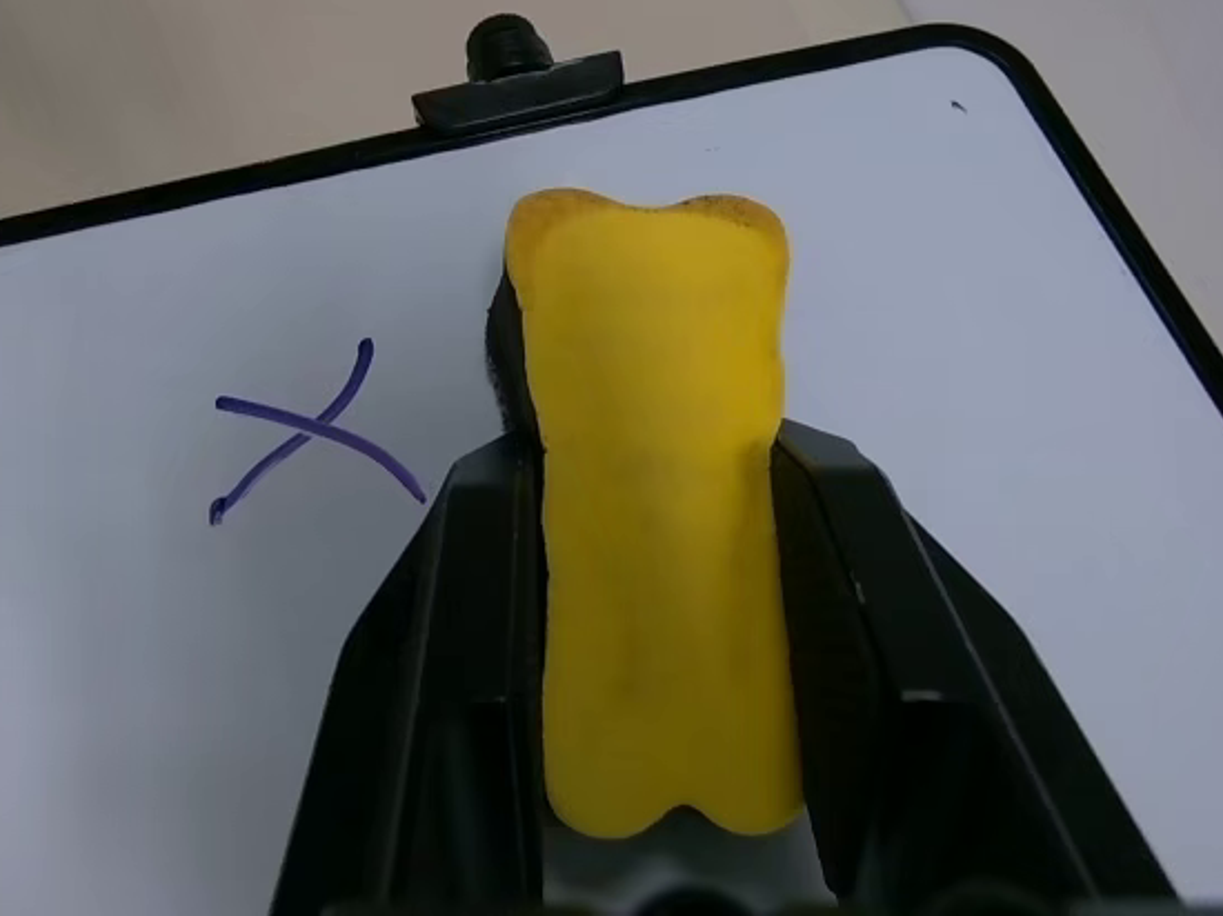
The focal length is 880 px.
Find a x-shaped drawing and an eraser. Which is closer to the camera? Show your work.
X-shaped drawing: pixel (316, 432), depth ~ 11.3 cm
Eraser: pixel (659, 519), depth ~ 8.8 cm
Comparison: 8.8 < 11.3
Closer: eraser
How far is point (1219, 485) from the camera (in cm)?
10.8
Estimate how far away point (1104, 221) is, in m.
0.123
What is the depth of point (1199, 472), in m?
0.108
